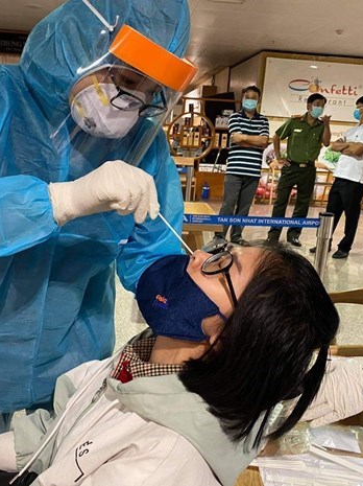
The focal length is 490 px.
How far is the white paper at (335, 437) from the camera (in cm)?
111.2
